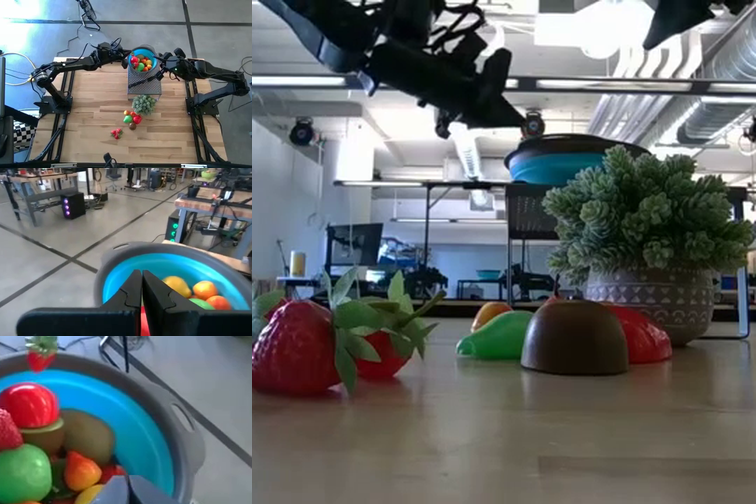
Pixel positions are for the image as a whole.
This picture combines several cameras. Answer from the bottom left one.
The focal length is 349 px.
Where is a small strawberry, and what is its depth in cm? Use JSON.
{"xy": [39, 351], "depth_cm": 28.3}
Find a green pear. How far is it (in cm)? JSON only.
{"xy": [13, 473], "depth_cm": 25.1}
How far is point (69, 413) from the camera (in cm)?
32.0
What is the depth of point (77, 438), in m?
0.310
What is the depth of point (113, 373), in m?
0.339
